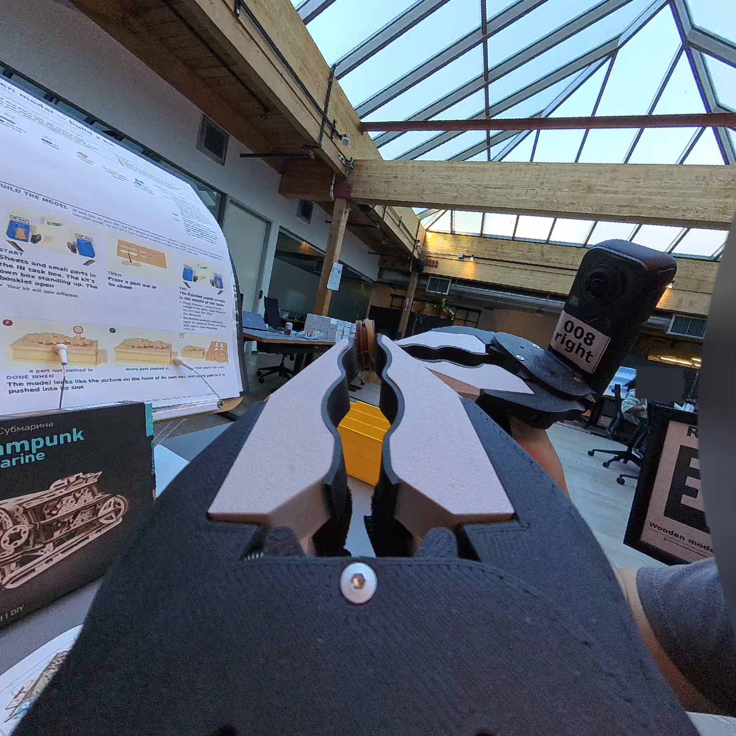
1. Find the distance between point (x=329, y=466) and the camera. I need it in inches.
2.9 inches
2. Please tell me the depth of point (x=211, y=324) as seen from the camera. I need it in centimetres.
50.6 centimetres
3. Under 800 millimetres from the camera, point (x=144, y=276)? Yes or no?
yes
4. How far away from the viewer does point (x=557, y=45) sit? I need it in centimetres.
418.7 centimetres
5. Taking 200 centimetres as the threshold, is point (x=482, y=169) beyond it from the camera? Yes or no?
yes
